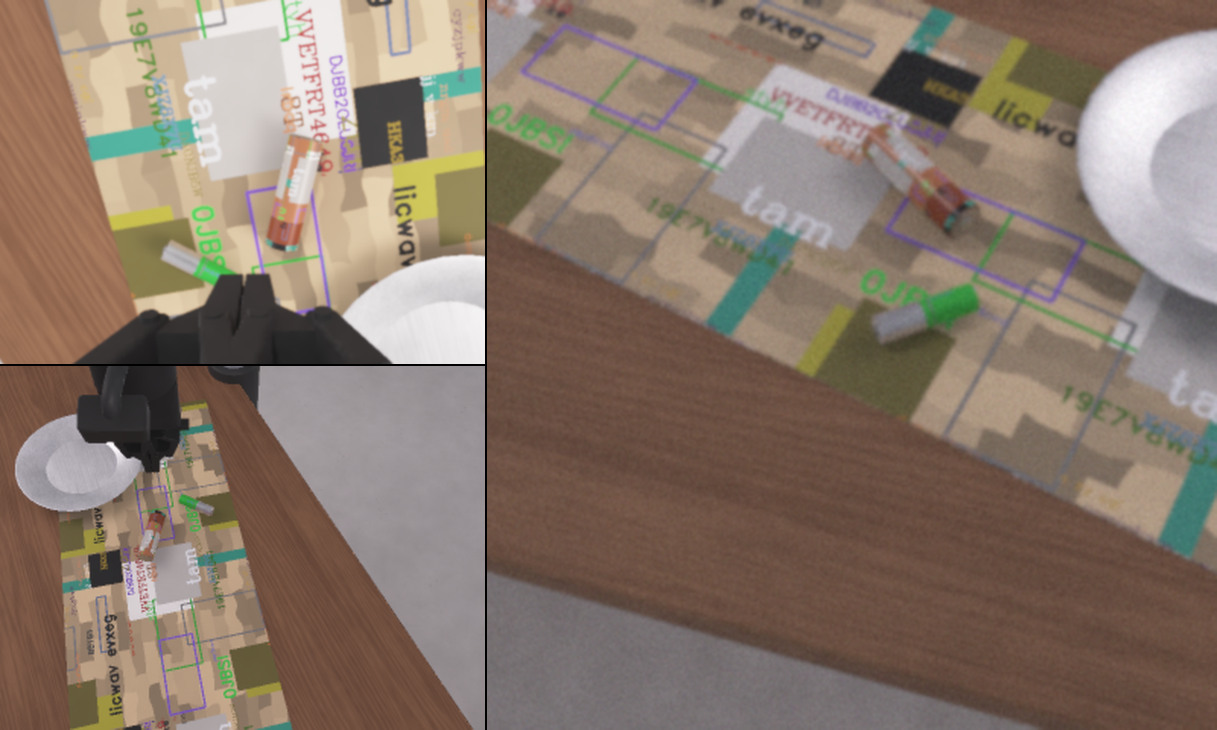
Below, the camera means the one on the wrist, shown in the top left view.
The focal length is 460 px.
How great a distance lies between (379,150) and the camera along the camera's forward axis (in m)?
0.287

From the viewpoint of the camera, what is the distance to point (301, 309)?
1.022 feet

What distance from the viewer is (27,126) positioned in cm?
29.6

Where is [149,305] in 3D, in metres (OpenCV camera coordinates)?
(-0.063, 0.086, 0.316)

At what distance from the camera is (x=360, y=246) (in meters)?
0.300

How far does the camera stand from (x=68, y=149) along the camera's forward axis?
0.298 m

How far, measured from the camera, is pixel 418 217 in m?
0.294

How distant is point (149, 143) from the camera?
0.293 m

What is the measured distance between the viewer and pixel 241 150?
291mm

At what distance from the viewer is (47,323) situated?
323mm
